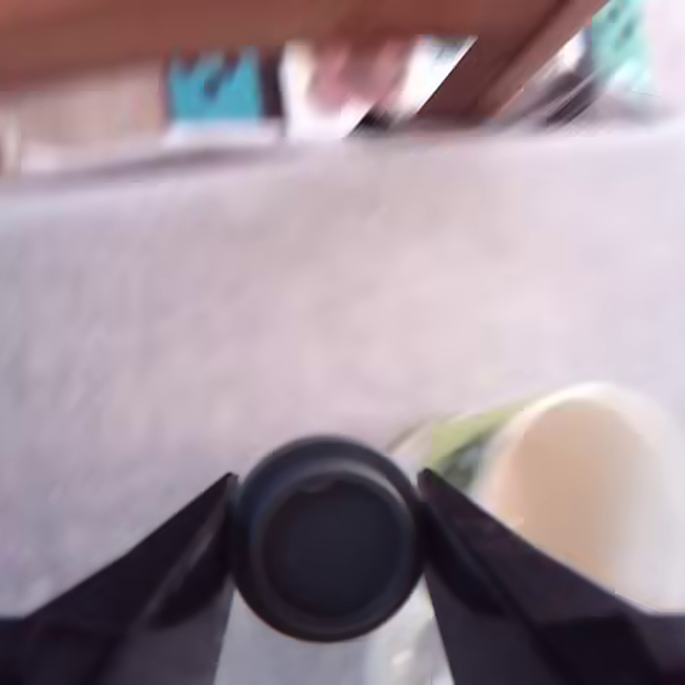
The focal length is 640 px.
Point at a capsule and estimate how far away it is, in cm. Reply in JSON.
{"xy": [328, 538], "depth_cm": 11.0}
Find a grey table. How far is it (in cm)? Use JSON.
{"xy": [196, 314], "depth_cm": 20.8}
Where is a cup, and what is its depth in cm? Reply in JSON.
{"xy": [568, 485], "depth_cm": 24.4}
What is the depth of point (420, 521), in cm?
11.3
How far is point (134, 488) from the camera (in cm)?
20.1
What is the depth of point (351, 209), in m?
0.229
